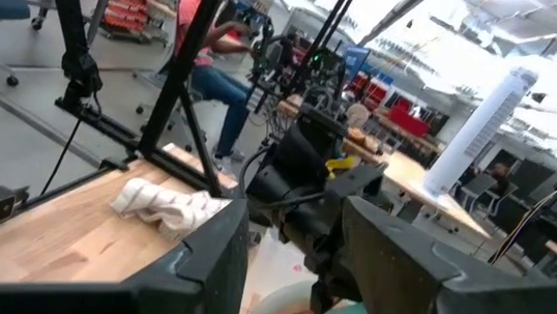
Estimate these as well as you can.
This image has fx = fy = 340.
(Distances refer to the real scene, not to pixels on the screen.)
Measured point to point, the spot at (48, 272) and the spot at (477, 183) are 531 centimeters apart.
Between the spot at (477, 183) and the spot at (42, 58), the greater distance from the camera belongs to the spot at (477, 183).
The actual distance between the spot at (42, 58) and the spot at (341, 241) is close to 374 centimeters.
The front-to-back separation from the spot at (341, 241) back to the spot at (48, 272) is 16 centimeters.
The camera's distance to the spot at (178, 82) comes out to 83 centimeters.
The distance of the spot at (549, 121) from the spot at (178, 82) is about 590 centimeters.
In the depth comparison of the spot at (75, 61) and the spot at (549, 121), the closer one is the spot at (75, 61).
